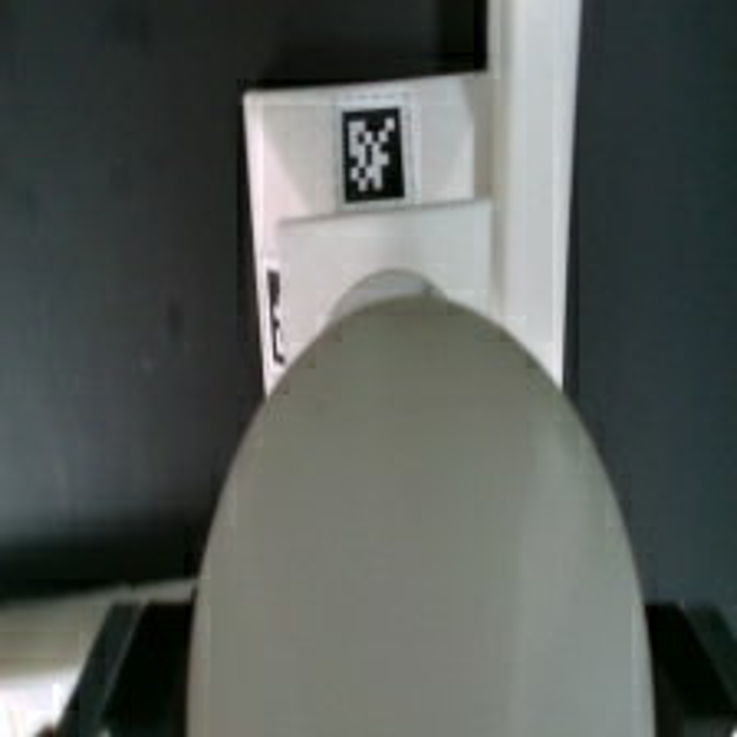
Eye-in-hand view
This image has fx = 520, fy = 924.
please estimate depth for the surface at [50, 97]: 7.2 inches
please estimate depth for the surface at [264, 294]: 7.4 inches
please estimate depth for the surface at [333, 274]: 5.4 inches
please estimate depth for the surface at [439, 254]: 5.5 inches
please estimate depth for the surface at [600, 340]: 8.3 inches
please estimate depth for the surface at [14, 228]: 7.5 inches
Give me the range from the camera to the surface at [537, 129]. 6.4 inches
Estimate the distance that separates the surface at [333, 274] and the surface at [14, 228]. 5.2 inches
